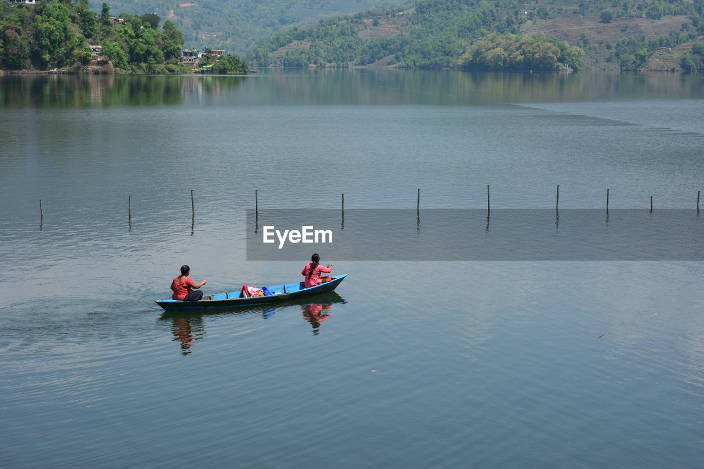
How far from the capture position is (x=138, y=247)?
5922 centimetres

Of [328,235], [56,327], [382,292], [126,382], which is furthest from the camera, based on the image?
[328,235]

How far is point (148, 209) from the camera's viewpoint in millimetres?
72625

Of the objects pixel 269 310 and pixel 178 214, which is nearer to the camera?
pixel 269 310

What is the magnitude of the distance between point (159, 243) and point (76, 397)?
27732 mm

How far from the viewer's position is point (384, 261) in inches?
2292

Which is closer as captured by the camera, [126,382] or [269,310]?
[126,382]

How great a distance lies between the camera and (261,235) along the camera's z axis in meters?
64.8

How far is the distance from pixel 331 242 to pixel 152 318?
22.4 m

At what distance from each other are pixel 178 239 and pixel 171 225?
5438 mm

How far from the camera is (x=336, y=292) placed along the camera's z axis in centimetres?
5088

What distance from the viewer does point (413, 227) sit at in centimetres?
6875

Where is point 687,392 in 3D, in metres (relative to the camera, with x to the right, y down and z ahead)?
(17.63, 8.33, 36.12)

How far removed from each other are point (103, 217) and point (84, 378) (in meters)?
36.0

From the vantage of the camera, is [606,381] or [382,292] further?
[382,292]

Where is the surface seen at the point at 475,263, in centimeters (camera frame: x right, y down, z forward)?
(1054, 244, 5862)

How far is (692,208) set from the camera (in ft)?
256

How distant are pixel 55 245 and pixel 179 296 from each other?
68.0ft

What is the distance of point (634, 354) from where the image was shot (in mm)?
40656

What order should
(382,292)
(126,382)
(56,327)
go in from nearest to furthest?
(126,382), (56,327), (382,292)

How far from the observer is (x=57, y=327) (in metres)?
42.1

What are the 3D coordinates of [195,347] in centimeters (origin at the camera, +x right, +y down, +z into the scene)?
(-930, 673, 4081)

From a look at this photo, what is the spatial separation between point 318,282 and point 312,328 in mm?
5244
